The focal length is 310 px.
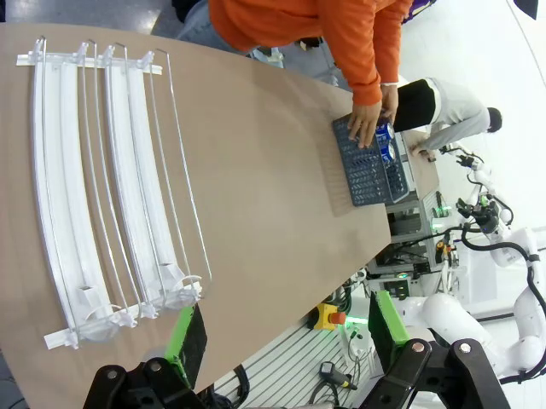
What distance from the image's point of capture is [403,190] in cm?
96.3

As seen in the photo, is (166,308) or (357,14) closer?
(166,308)

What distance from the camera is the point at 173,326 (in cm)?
41.4

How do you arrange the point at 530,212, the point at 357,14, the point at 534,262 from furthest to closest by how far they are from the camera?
the point at 530,212, the point at 534,262, the point at 357,14

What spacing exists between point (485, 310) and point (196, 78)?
4.18 metres

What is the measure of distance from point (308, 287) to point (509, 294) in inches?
147.72

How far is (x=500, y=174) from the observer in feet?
9.66

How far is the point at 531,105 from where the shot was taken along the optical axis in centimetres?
251.7

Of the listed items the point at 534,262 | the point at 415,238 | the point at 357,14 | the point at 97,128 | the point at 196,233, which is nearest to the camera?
the point at 97,128

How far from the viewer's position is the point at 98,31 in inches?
14.79

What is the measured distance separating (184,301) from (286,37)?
2.104 ft

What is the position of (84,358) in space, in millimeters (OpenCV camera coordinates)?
(-235, 184, 303)

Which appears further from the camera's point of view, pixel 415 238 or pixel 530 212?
pixel 530 212

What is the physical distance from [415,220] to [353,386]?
77.92 inches

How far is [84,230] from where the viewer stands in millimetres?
337

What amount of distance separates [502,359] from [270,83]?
997 millimetres

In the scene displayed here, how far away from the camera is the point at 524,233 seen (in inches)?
30.91

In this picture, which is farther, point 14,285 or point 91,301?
point 91,301

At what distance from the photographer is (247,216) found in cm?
57.3

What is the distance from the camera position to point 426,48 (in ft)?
10.37

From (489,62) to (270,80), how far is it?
3537 mm

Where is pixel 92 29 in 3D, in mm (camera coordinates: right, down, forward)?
(-282, -282, 366)

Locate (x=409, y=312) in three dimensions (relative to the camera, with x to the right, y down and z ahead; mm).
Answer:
(427, 323, 879)
